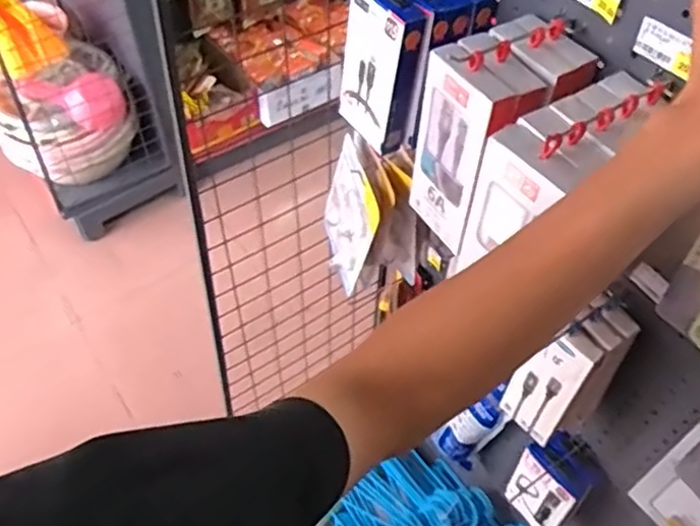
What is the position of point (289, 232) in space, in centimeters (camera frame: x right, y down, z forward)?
(-8.3, -4.2, 88.4)

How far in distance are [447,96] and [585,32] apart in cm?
12.8

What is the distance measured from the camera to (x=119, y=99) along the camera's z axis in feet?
5.970

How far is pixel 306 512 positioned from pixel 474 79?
353 mm

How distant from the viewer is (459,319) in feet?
1.190

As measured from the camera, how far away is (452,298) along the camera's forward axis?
36.5 cm

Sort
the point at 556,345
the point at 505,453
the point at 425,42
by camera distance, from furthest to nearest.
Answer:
the point at 505,453 > the point at 556,345 > the point at 425,42

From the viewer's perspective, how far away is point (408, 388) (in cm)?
36.7

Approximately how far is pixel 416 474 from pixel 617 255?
1.040 metres

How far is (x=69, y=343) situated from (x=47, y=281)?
0.703 feet

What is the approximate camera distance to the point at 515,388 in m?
0.729

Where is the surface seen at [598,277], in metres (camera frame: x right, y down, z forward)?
(0.134, 0.007, 0.351)

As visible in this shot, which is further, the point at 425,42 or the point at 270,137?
the point at 270,137

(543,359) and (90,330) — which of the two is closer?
(543,359)

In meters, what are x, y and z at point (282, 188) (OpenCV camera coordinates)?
(-0.086, -0.094, 0.815)

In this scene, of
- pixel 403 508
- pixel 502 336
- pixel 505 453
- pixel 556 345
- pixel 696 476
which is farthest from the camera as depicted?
pixel 403 508

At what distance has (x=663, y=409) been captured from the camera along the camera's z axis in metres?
0.693

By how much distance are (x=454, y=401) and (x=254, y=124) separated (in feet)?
6.172

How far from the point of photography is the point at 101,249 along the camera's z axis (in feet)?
6.764

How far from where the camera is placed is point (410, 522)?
4.125 ft

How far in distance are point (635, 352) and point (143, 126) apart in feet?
5.242

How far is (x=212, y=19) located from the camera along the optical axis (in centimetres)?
215.2

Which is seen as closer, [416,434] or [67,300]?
[416,434]
